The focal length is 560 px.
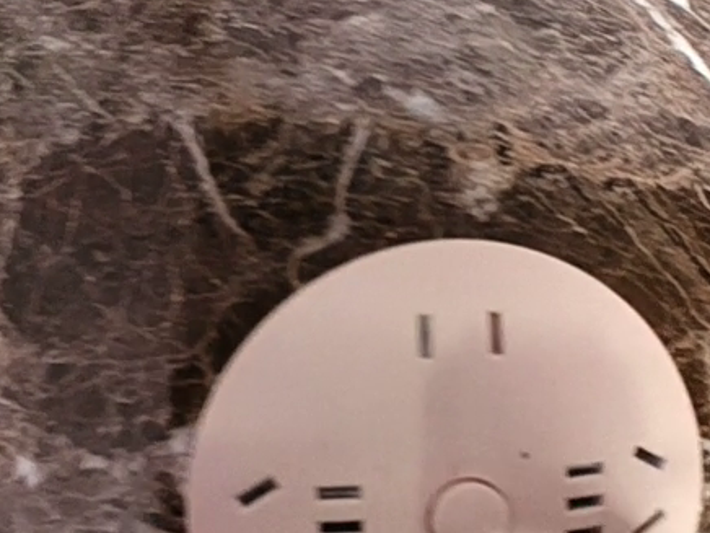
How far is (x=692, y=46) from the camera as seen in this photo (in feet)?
0.47

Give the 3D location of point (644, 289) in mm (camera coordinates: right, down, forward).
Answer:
(73, 5, 128)

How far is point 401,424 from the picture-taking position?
0.302 feet

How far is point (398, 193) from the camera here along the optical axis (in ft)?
0.43

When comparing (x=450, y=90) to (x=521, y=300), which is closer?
(x=521, y=300)

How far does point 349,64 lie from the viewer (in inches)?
5.37

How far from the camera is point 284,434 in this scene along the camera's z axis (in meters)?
0.09

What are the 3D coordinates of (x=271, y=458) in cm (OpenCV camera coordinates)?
(-1.5, 3.2, 9.1)

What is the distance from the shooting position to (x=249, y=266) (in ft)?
0.41

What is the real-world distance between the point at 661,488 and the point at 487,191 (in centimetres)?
7.8

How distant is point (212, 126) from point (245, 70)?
17 millimetres

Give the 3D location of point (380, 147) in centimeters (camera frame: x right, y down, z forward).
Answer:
(0.6, -2.9, 13.2)

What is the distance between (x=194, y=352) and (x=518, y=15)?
12.2cm

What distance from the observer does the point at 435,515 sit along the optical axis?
8.9 cm

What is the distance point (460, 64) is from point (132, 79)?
0.280ft

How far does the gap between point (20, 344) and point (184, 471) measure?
5.2cm

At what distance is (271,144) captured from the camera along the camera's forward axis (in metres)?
0.13

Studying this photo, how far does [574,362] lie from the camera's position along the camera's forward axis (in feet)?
0.31

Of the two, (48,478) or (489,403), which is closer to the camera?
(489,403)

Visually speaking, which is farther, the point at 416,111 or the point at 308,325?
the point at 416,111

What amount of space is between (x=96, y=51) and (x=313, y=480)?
4.87 inches
